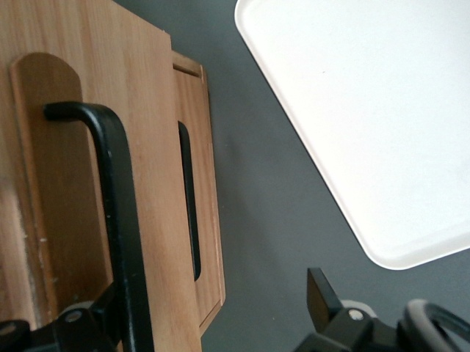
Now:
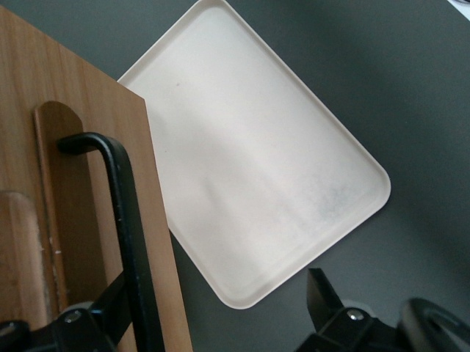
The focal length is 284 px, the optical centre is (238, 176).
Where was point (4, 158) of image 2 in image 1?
out of view
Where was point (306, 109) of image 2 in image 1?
out of view
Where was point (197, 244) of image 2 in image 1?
[346, 191]
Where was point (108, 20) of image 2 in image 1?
out of view
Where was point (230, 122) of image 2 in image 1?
[426, 42]
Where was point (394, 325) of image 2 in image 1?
on the gripper
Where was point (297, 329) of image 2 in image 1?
[452, 301]
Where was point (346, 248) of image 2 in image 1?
out of view
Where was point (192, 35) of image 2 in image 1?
out of view
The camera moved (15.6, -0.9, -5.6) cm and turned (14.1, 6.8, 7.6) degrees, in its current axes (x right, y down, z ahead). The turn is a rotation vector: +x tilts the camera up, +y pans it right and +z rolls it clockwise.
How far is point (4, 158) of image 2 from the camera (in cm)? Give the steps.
Same point in image 1: out of view, so can't triangulate
Estimated depth: about 12.1 cm
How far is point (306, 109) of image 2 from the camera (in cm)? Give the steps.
Same point in image 1: out of view, so can't triangulate
Estimated depth: about 37.9 cm
